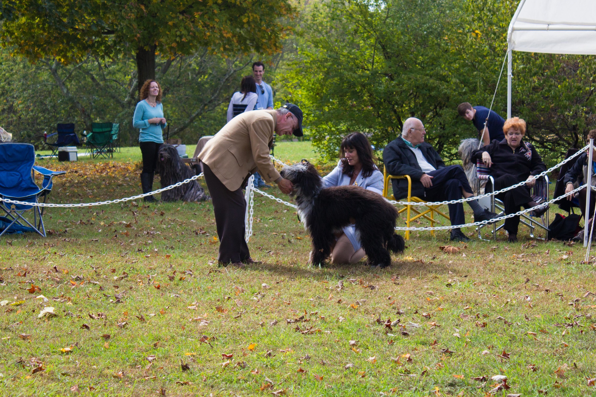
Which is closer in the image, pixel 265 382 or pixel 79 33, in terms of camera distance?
pixel 265 382

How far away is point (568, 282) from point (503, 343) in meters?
2.94

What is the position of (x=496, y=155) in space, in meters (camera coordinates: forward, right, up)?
(14.76, 2.65, 0.57)

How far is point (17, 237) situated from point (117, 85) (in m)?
45.4

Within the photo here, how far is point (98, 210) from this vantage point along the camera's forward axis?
18.0 metres

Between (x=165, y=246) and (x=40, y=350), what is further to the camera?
(x=165, y=246)

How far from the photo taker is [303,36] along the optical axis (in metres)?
28.0

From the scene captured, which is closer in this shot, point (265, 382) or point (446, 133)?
point (265, 382)

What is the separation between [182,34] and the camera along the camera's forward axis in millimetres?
24594

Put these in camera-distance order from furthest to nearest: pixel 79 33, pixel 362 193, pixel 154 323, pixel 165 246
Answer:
pixel 79 33
pixel 165 246
pixel 362 193
pixel 154 323

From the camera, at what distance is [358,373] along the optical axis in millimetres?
6238

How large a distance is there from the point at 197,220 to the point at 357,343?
9.66 m

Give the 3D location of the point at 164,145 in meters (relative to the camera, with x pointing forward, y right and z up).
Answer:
(19.70, -2.38, 0.95)

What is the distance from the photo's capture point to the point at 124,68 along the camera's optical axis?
2229 inches

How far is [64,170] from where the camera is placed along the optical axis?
28.1m

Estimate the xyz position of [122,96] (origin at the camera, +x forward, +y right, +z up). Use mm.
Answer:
(57406, -9087, 5288)

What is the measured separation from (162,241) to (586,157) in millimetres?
5221

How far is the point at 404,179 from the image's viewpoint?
14141 millimetres

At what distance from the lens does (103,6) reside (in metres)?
22.9

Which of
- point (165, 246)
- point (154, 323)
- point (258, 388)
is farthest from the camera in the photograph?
point (165, 246)

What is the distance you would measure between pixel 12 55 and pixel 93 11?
544 cm

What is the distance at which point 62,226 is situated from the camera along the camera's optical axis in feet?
50.5

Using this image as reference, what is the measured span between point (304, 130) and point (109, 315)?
2473cm
